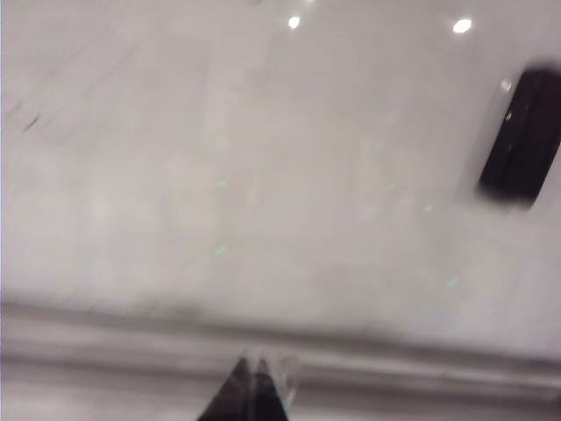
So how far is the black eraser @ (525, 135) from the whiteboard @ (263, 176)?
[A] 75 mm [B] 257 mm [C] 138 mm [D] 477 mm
B
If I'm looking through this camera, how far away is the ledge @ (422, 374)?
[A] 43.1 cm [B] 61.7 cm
A
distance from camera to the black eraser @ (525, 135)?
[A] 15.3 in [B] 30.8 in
A
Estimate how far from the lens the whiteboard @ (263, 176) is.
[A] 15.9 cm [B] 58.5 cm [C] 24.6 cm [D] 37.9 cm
D
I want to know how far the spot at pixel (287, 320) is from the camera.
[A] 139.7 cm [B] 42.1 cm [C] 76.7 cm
B
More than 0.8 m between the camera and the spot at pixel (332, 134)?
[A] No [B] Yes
A
